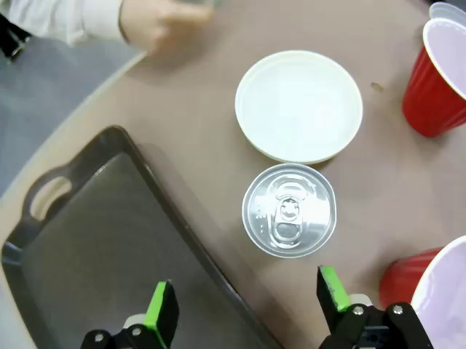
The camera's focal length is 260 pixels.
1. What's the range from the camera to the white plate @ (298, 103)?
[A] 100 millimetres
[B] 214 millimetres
B
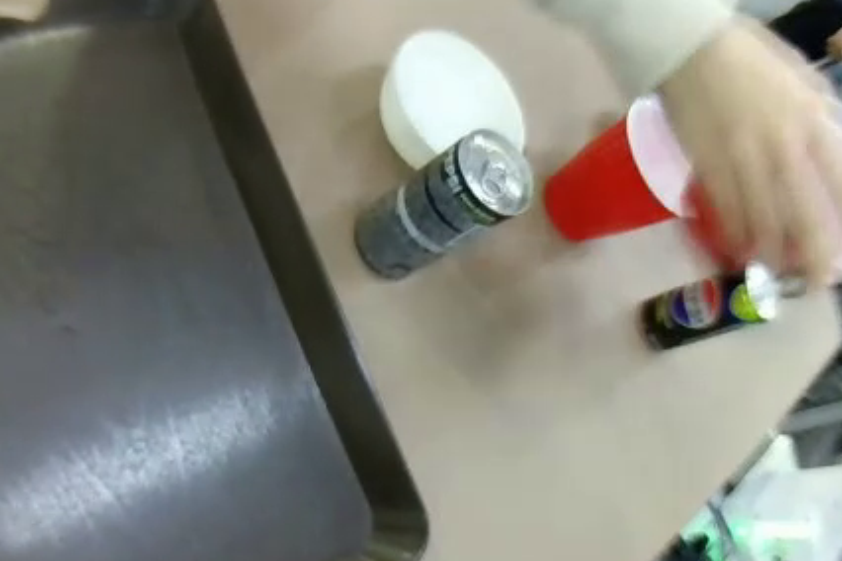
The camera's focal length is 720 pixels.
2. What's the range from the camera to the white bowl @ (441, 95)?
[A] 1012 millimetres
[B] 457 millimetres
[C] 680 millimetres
B
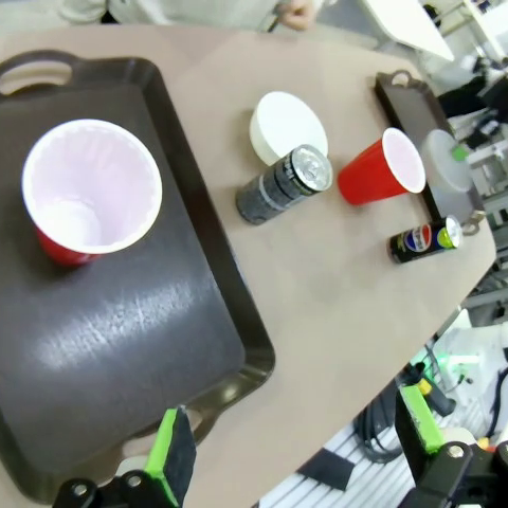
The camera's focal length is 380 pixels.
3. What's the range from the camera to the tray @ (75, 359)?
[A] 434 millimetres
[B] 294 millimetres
B
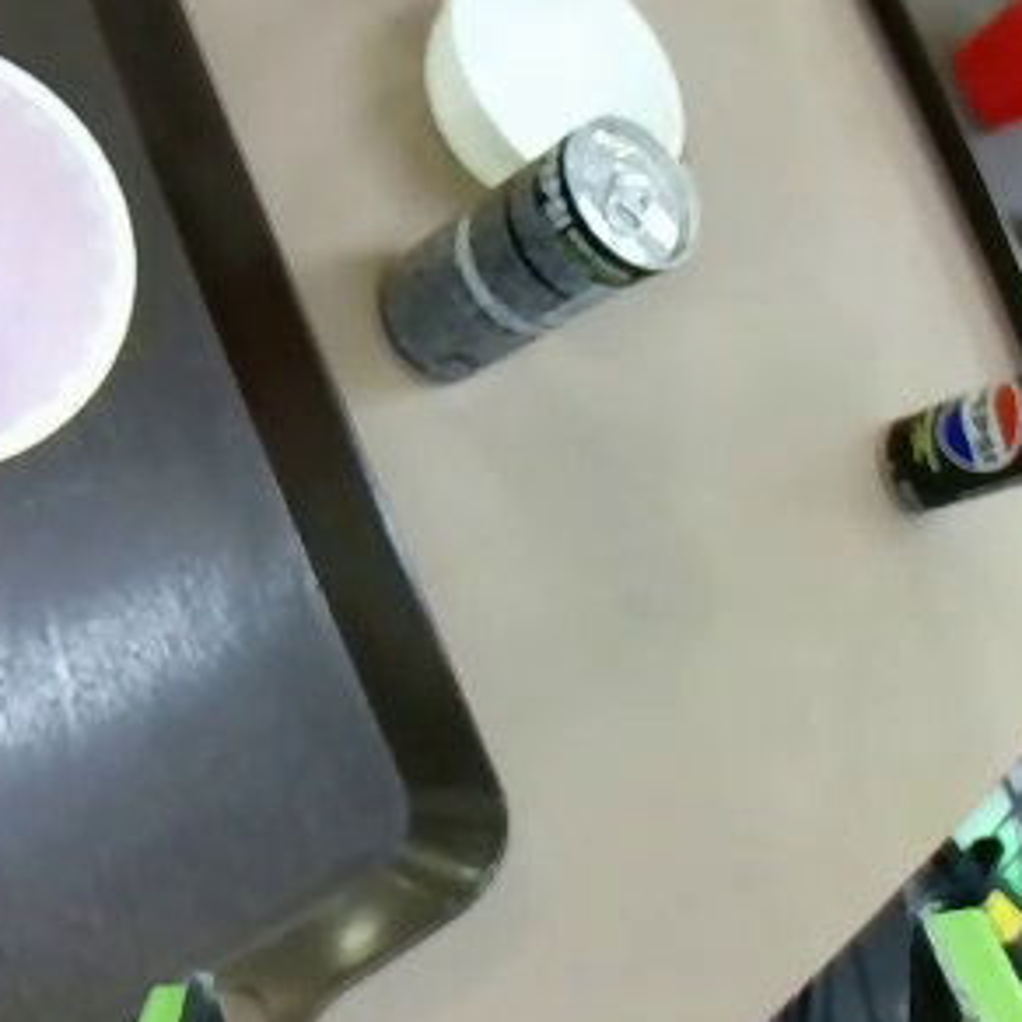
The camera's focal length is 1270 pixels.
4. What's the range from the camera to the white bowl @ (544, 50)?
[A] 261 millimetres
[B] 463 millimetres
B
